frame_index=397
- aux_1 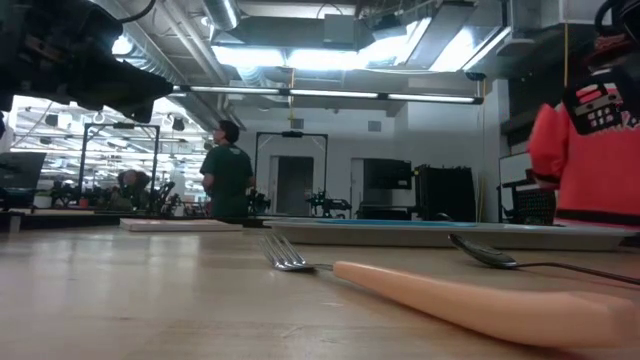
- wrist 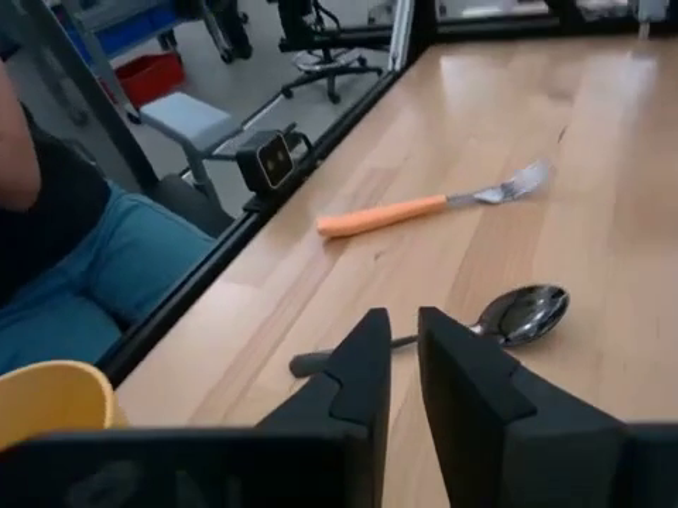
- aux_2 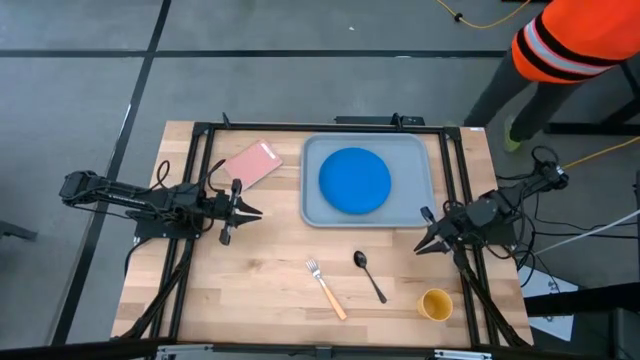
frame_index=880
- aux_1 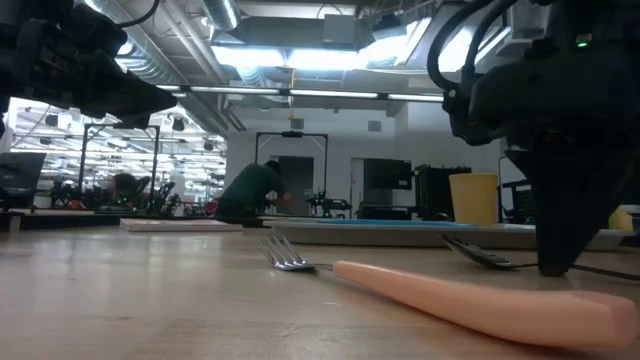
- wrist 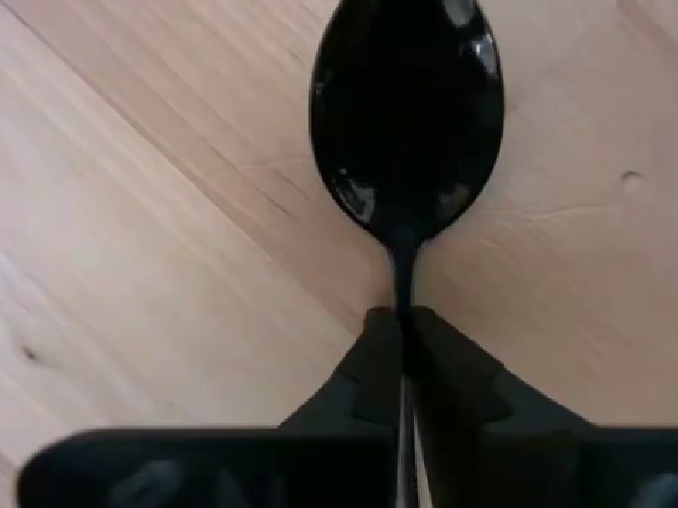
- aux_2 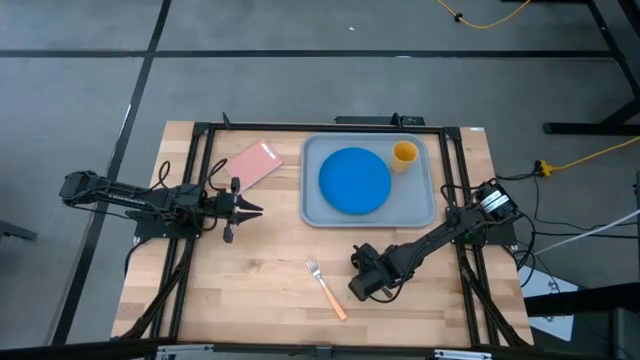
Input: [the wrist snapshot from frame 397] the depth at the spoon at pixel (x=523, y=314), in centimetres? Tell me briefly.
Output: 27.0 cm or so.
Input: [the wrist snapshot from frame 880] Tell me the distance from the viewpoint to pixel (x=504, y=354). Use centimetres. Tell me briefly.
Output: Around 10.0 cm.
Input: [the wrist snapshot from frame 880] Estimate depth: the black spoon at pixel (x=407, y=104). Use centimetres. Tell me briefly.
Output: Maybe 8.9 cm.
